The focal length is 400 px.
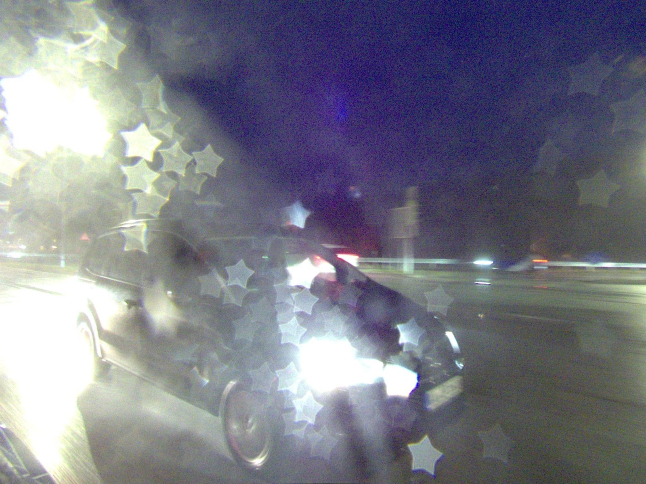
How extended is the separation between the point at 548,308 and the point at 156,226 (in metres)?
8.57

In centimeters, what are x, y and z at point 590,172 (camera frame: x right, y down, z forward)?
(1116, -282, 1674)

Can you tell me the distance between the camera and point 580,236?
1716 centimetres

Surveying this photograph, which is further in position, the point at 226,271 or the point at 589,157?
the point at 589,157

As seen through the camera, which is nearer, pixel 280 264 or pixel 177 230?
pixel 177 230

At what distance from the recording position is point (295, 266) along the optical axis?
4515mm

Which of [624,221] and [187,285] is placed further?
[624,221]

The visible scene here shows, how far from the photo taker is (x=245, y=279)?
4405 millimetres

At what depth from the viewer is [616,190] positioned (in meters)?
16.4

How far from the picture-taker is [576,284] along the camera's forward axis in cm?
1709

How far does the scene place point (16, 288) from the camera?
563 inches

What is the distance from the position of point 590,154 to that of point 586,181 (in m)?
1.10

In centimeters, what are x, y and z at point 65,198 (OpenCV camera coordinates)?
(-1531, -251, 2401)

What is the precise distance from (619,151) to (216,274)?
17.6 meters

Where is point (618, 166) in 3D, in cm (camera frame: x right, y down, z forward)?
(1189, -295, 1610)

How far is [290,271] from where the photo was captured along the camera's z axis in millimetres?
4642

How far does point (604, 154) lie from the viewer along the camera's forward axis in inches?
645

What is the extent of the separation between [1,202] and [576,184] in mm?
46144

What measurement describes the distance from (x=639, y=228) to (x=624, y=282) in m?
2.16

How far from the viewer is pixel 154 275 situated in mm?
5377

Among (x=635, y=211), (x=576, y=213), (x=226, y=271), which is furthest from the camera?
(x=576, y=213)

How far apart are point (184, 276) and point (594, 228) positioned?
56.8 feet

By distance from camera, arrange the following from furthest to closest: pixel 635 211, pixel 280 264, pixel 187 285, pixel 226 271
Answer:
pixel 635 211 → pixel 187 285 → pixel 226 271 → pixel 280 264
